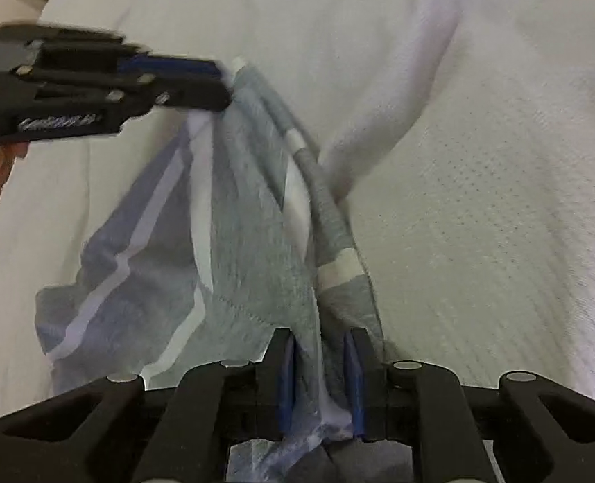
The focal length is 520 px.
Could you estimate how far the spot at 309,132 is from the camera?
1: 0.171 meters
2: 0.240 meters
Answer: 2
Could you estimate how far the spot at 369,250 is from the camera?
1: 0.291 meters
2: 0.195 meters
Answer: 2
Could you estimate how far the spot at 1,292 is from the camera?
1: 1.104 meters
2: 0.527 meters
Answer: 2
